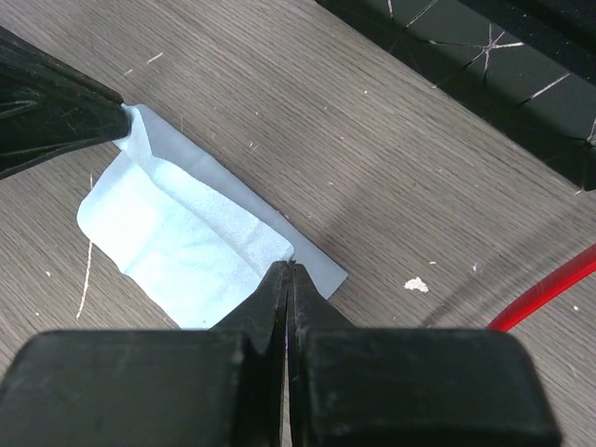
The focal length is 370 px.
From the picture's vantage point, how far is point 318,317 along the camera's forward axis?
0.089 meters

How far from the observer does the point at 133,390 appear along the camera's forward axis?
3.1 centimetres

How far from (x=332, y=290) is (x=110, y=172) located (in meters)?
0.137

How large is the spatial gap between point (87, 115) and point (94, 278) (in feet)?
0.305

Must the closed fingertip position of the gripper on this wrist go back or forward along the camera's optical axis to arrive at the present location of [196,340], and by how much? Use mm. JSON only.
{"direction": "back", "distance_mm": 115}

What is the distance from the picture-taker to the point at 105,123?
15.5 centimetres

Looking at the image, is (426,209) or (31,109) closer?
(31,109)

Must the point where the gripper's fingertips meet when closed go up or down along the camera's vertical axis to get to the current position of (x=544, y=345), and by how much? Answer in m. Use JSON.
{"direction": "down", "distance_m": 0.034}

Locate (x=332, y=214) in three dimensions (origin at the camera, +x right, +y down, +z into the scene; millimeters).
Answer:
(19, -6, 179)

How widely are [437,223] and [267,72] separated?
0.377 feet

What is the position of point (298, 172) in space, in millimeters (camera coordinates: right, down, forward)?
(3, -28, 184)

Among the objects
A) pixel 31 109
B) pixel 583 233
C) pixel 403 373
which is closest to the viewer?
pixel 403 373

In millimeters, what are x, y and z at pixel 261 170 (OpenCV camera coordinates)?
(-16, -29, 187)

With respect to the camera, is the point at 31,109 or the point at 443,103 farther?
the point at 443,103

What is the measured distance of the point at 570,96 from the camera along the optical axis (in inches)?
5.37

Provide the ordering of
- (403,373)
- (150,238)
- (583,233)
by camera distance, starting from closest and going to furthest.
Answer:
(403,373) → (583,233) → (150,238)

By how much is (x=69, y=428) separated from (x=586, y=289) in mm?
195

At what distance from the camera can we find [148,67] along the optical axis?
203 mm

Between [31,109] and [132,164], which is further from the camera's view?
[132,164]

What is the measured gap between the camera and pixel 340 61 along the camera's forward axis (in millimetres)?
185

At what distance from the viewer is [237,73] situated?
0.194 meters

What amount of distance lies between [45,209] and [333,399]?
23.0cm

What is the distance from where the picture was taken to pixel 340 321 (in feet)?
0.284

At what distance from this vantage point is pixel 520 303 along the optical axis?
0.139m

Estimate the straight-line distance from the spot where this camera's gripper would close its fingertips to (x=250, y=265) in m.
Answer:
0.027

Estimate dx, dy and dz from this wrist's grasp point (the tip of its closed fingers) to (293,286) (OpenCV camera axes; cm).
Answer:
(0.2, 0.0, -3.5)
